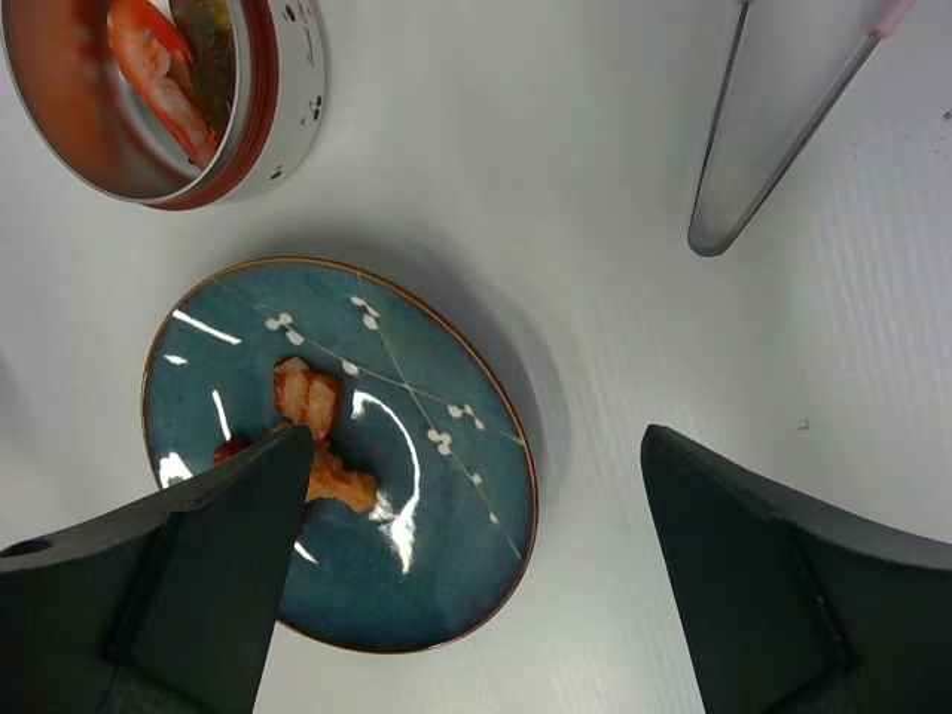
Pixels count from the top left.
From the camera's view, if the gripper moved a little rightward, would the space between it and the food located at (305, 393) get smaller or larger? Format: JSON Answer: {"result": "larger"}
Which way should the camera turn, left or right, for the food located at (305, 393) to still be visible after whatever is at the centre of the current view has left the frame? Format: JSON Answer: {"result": "left"}
